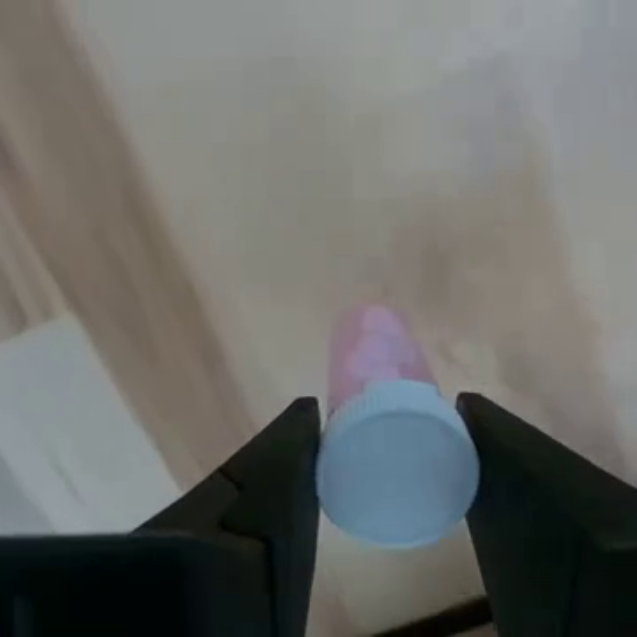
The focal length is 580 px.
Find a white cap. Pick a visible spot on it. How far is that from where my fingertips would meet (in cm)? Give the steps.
Where the fingertips would meet: at (384, 424), depth ≈ 11.0 cm
White cap: at (399, 459), depth ≈ 8.8 cm
Forward = object depth − fingertip depth = 8.8 − 11.0 = -2.2 cm
Right of the fingertips ≈ 0.0 cm
Down from the fingertips ≈ 0.2 cm
Straight-line distance = √(forward² + right² + down²) = √((-2.2)² + 0.0² + 0.2²) = 2.2 cm
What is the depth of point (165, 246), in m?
0.153
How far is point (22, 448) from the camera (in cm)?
17.2
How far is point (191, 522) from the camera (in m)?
0.062
